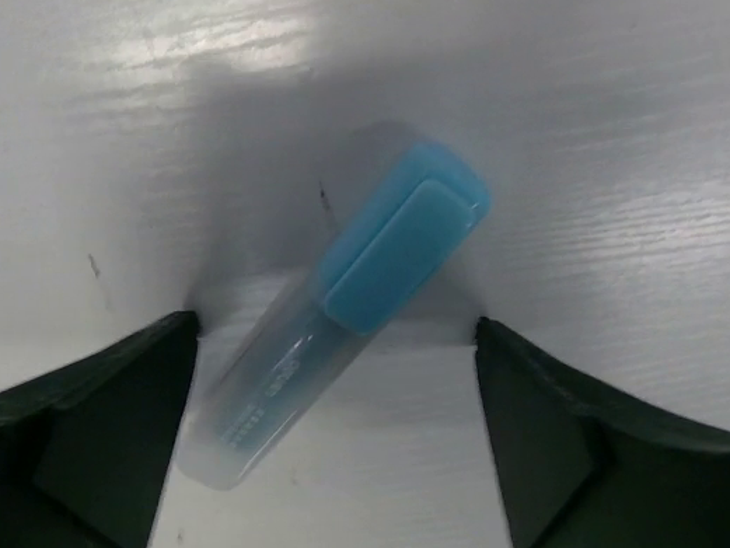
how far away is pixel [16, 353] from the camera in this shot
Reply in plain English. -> Somewhere near 15.3 cm.
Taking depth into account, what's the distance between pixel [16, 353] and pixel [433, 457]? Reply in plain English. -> My estimate is 12.7 cm.
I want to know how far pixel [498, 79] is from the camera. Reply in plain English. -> 12.0 cm from the camera.
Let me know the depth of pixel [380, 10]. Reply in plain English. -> Looks like 11.4 cm.
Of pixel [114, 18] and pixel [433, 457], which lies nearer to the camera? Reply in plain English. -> I'd say pixel [114, 18].
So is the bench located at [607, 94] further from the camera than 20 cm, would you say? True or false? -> false
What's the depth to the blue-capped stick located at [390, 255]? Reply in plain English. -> Depth: 12.2 cm.
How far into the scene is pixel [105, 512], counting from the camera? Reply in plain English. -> 9.6 cm.
